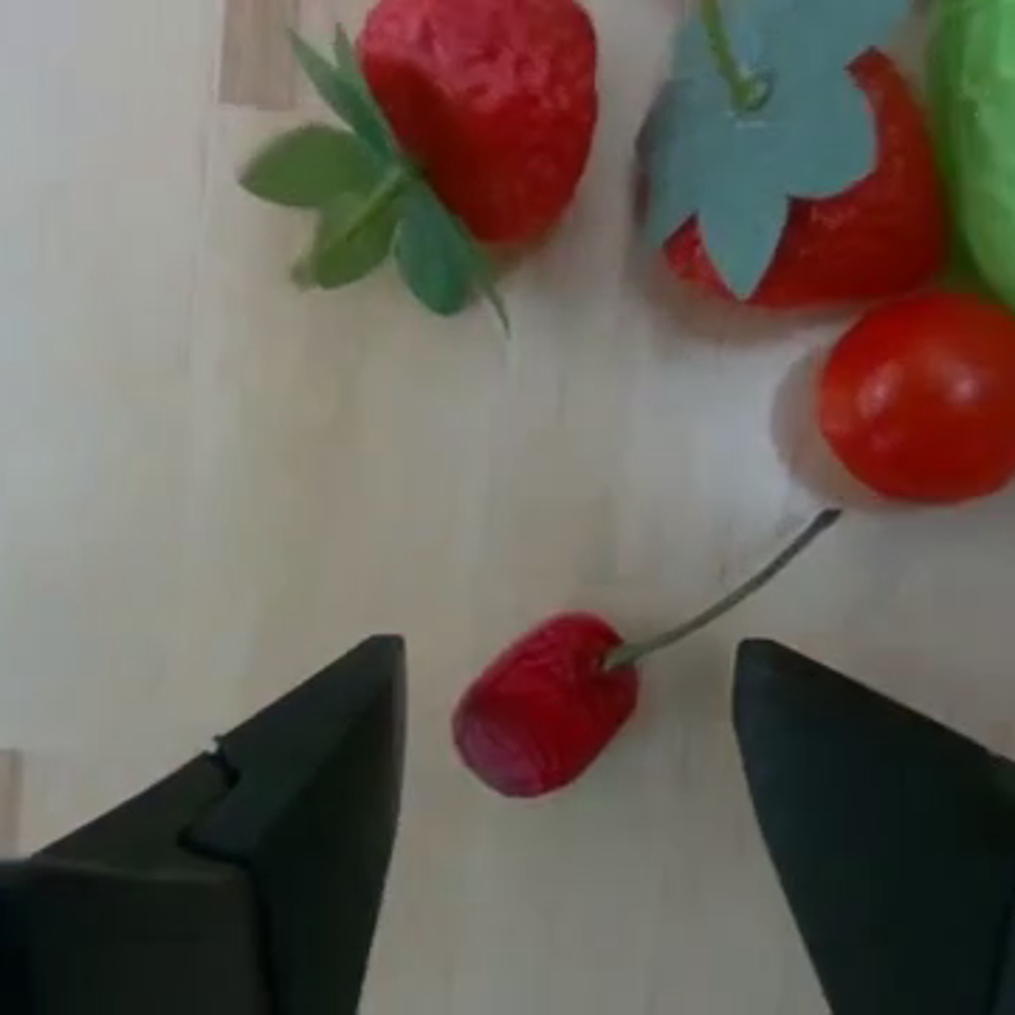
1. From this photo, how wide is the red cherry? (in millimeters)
17
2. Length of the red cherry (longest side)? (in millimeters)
25
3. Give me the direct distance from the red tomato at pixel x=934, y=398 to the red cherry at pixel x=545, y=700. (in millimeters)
57
